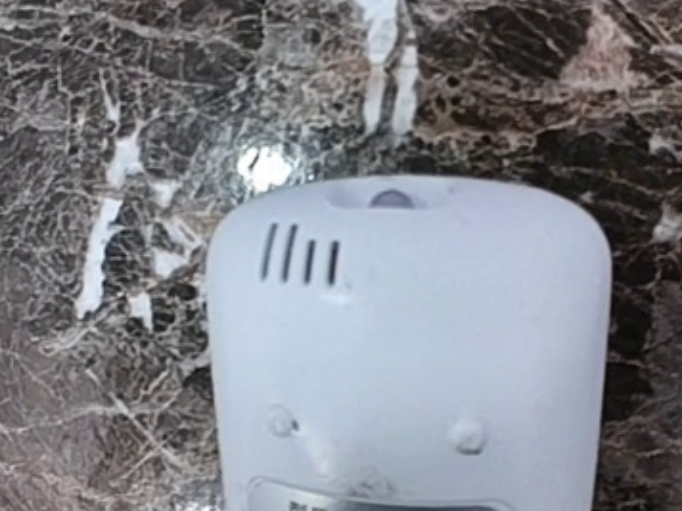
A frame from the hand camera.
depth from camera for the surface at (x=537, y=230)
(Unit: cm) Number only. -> 6.6
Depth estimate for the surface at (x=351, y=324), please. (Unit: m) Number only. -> 0.065
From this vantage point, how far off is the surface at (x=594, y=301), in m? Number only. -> 0.067
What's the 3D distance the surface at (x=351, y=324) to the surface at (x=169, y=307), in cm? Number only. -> 6.8
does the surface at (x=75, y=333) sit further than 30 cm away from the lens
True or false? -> false
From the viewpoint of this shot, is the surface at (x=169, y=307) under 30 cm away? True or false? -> true
